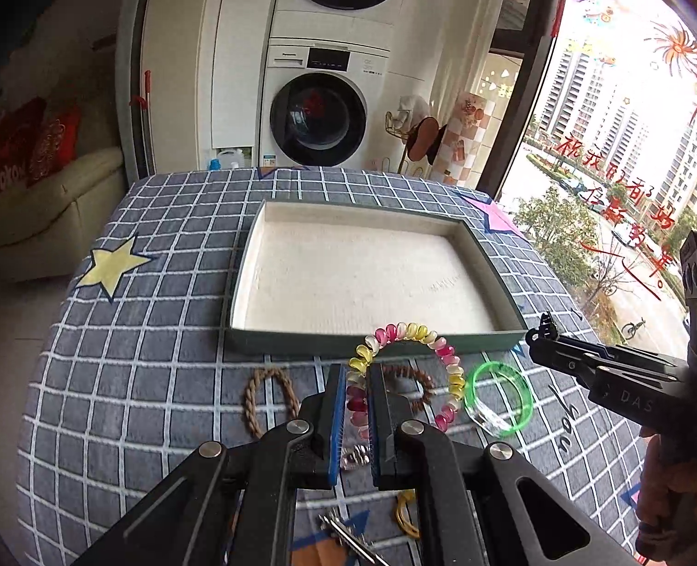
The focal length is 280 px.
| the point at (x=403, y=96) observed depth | 1.207 metres |
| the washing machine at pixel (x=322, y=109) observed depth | 1.139 metres |
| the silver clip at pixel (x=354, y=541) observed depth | 0.128 metres |
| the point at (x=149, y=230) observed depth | 0.328 metres |
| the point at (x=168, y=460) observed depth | 0.147 metres |
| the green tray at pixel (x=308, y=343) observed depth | 0.220 metres |
